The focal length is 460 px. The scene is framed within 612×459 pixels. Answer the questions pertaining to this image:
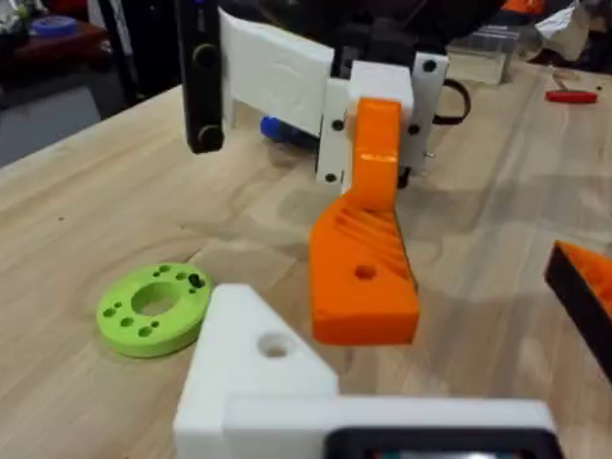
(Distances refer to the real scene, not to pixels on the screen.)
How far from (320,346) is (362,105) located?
0.211 metres

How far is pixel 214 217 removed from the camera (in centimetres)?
49.9

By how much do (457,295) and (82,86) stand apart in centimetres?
152.7

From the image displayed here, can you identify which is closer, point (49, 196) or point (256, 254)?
point (256, 254)

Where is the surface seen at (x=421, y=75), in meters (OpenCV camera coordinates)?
(0.064, -0.085, 0.253)

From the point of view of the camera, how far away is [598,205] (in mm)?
491

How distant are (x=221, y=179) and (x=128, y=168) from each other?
0.121 m

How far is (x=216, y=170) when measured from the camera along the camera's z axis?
57.8 cm

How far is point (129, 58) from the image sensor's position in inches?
105.03

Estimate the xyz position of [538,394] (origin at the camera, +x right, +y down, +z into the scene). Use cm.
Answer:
(16.4, 11.6, 31.5)

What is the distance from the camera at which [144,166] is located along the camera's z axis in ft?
1.942

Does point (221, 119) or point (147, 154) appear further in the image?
point (147, 154)

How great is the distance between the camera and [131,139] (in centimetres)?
65.1

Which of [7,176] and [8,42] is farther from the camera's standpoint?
[8,42]

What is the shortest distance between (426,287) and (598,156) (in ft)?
1.163

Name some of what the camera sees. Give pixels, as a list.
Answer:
- blue screwdriver [277,128]
- plain white holder [251,370]
- lime-green ring disc [152,306]

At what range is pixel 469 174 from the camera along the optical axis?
1.806 ft

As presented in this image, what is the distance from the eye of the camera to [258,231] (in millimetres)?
476
